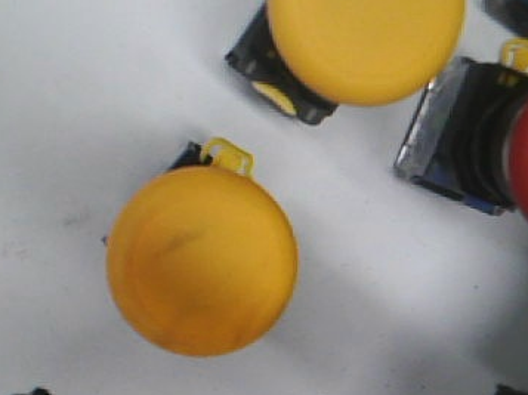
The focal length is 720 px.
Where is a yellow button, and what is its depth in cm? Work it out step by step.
Position in the image: (366, 25)
Edges: (271, 28), (460, 28)
Apparent size = 460 - 271 = 189 px
Real size ≈ 3.7 cm
Depth = focal length · real size / apparent size = 720 · 3.7 / 189 = 14.1 cm
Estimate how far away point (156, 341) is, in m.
0.147
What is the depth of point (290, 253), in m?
0.148
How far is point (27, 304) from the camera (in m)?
0.211
